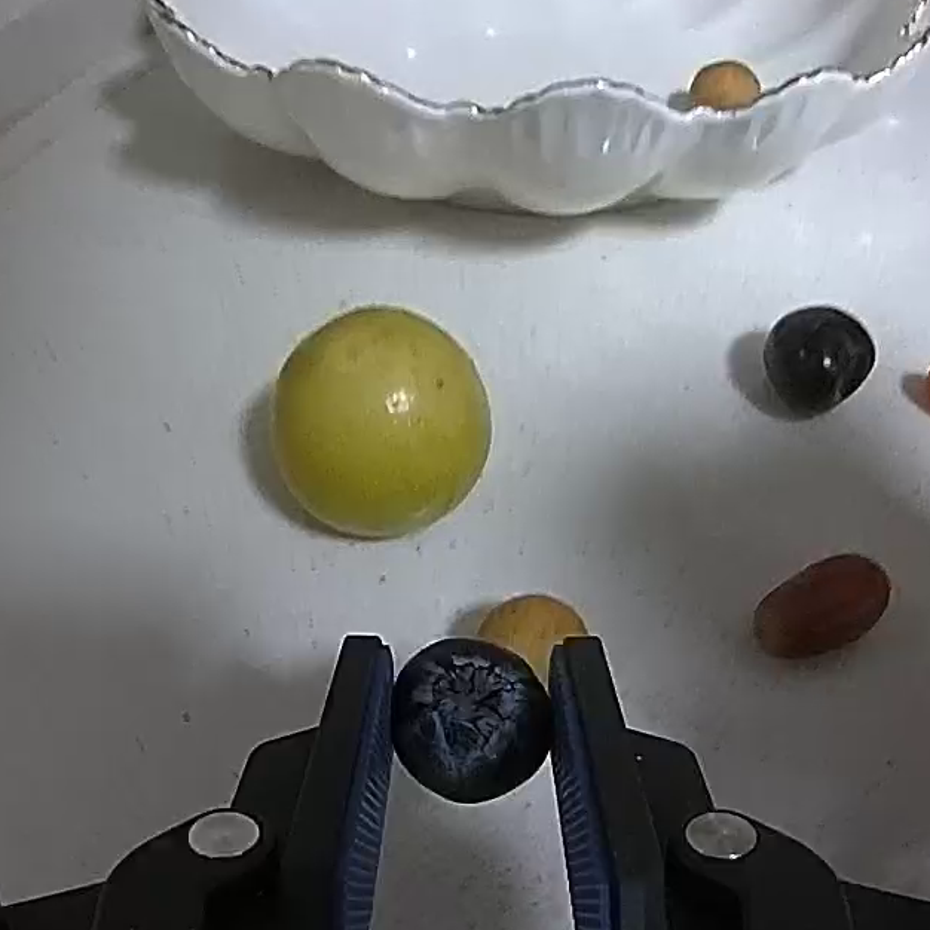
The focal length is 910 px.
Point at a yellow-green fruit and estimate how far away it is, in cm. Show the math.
Location: (376, 404)
Endpoints: (381, 308), (381, 537)
Size in the image = 537 - 308 = 229 px
Physical size ~ 4.7 cm
Depth = focal length * physical size / size in the image = 910 * 4.7 / 229 = 18.7 cm
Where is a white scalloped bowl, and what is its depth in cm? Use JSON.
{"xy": [492, 28], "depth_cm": 35.7}
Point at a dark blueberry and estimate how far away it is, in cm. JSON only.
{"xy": [467, 706], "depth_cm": 10.7}
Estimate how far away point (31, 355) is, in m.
0.24
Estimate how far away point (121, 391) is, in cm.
23.1
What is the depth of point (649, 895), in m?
0.07
